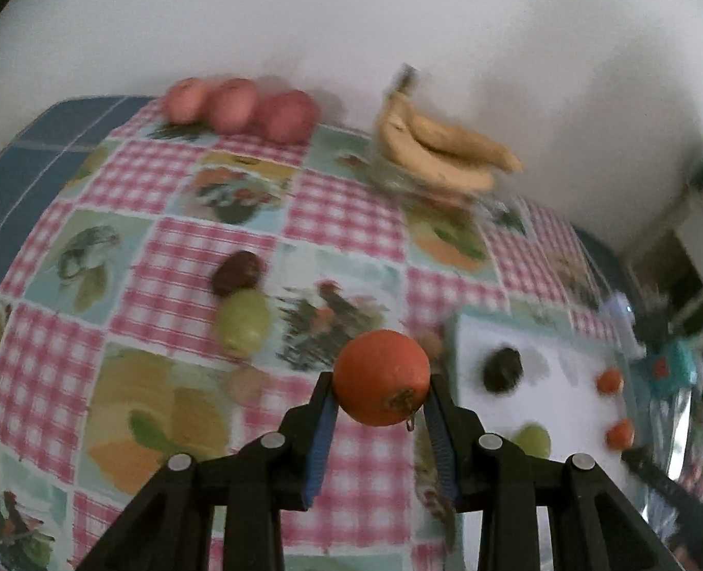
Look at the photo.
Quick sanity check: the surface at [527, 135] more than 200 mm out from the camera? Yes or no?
yes

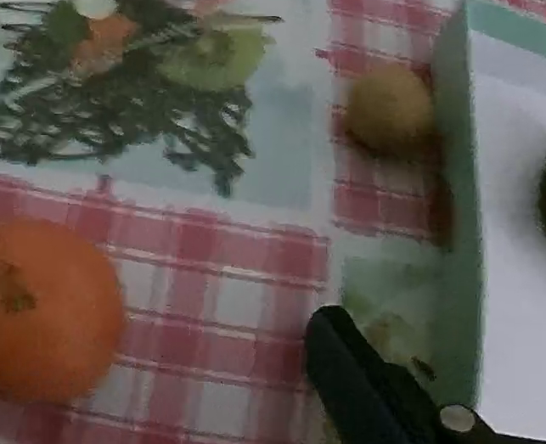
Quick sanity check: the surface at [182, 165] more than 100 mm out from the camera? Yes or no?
yes

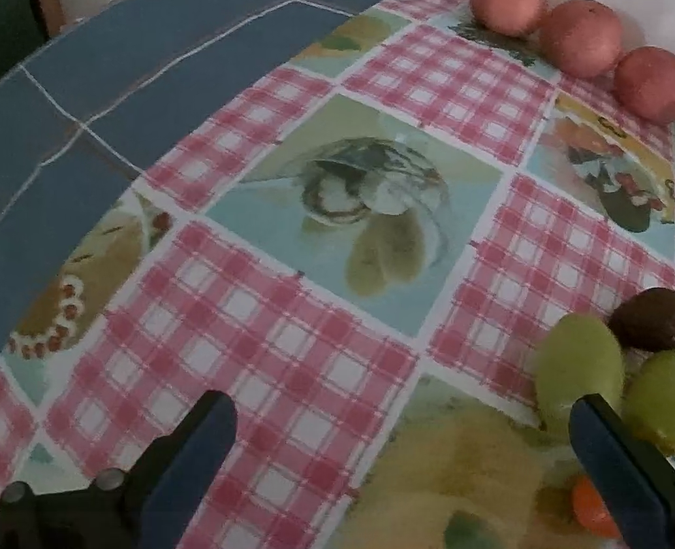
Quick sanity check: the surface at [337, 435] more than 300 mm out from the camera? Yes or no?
no

